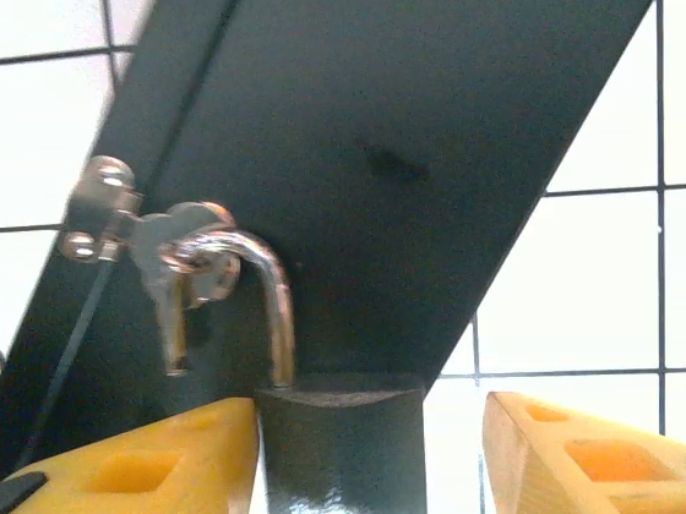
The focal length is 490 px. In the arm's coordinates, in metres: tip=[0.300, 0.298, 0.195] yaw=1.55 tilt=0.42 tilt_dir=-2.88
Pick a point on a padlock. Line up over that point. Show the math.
Padlock: at (344, 450)
Spot straight below the gripper: (368, 420)
Gap right in the picture ~ -0.003 m
Gap up in the picture ~ 0.000 m
Picture right, in the arm's axes = (cos(yaw), sin(yaw)) = (cos(1.55), sin(1.55)) = (0.021, 1.000)
Picture up, in the arm's axes = (-sin(yaw), cos(yaw)) = (-1.000, 0.021)
Move = gap right * picture right + gap up * picture up = -0.003 * (0.021, 1.000) + 0.000 * (-1.000, 0.021) = (0.000, -0.003) m
Goal = tip + move = (0.300, 0.298) + (0.000, -0.003) = (0.300, 0.295) m
Distance to move = sqrt(0.000**2 + (-0.003)**2) = 0.003 m
Lined up to begin with (within 0.02 m)? 0.003 < 0.02, so yes
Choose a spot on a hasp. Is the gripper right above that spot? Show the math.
Hasp: at (113, 218)
Spot straight below the gripper: (368, 420)
Gap right in the picture ~ -0.053 m
Gap up in the picture ~ 0.041 m
Picture right, in the arm's axes = (cos(yaw), sin(yaw)) = (cos(1.55), sin(1.55)) = (0.021, 1.000)
Picture up, in the arm's axes = (-sin(yaw), cos(yaw)) = (-1.000, 0.021)
Move = gap right * picture right + gap up * picture up = -0.053 * (0.021, 1.000) + 0.041 * (-1.000, 0.021) = (-0.042, -0.052) m
Goal = tip + move = (0.300, 0.298) + (-0.042, -0.052) = (0.258, 0.246) m
Distance to move = sqrt((-0.042)**2 + (-0.052)**2) = 0.067 m
Lined up (within 0.02 m)? 0.067 >= 0.02, so no
